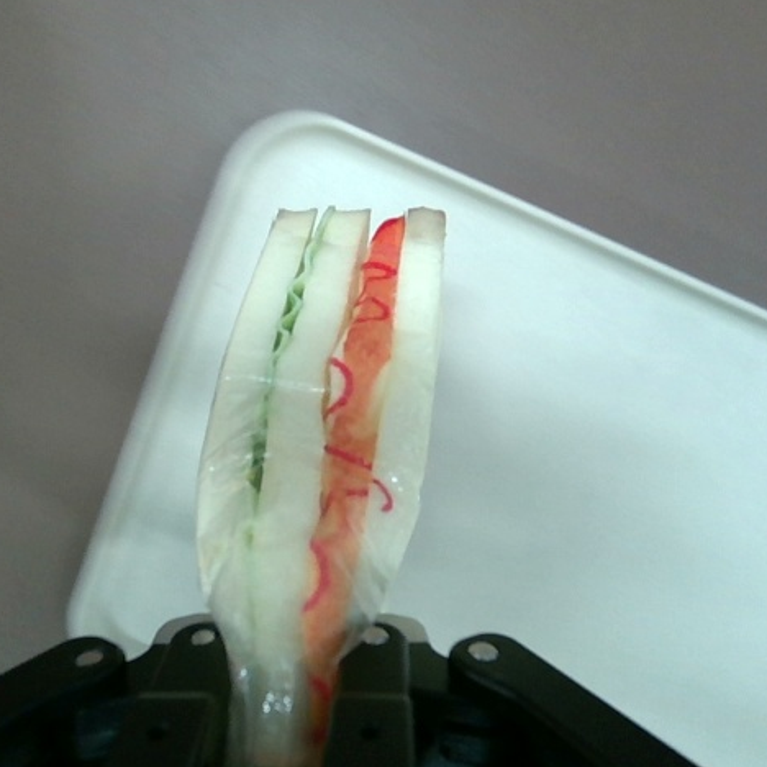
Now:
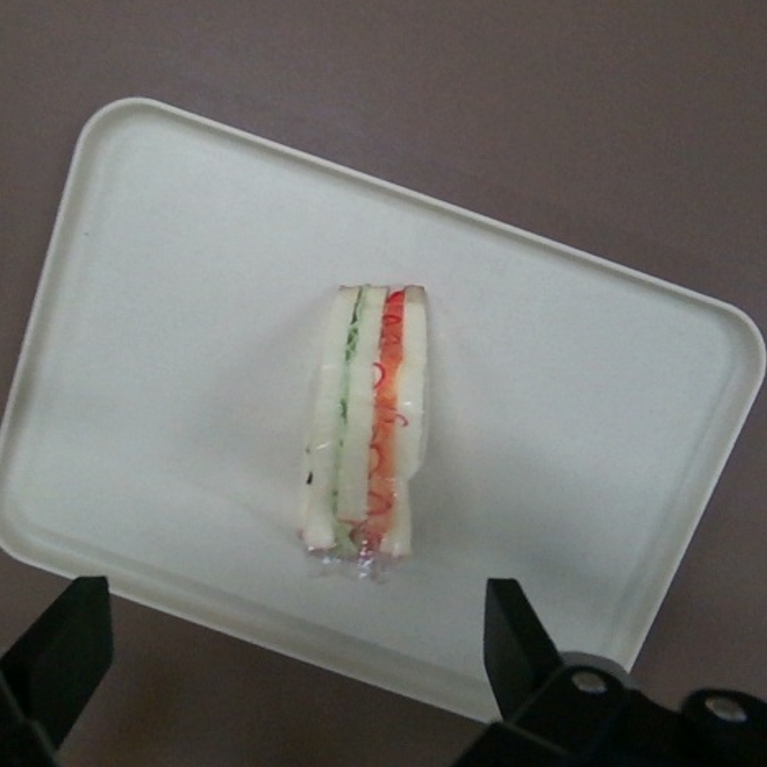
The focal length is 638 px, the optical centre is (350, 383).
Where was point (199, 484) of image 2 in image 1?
hidden
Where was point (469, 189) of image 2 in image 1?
[725, 261]
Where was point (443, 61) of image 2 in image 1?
[718, 93]
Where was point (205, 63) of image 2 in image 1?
[402, 68]
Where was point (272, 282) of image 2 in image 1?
[462, 362]
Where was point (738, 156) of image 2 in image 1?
out of view
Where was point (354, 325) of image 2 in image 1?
moved
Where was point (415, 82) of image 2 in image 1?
[677, 118]
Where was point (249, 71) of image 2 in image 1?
[461, 84]
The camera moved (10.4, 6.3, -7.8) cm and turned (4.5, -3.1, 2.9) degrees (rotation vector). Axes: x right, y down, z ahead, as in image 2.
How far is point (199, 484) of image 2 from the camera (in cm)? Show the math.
In image 1: hidden, so can't triangulate
Depth ≈ 36.0 cm
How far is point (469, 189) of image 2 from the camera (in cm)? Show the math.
In image 1: (725, 261)
Lens distortion: small
Without the rotation = (725, 261) rotated by (-4.5, 3.1, -2.9) degrees = (762, 289)
Shift in x = 762 − 469 = 293 px
Pixels from centre = 762 − 350 = 412 px
Depth = (focal length × move right − pixels from centre × move ahead) / shift = (638 × 10.4 − 412 × (-7.8)) / 293 = (6635.2 − (-3213.6)) / 293 = 9848.8 / 293 = 33.6 cm
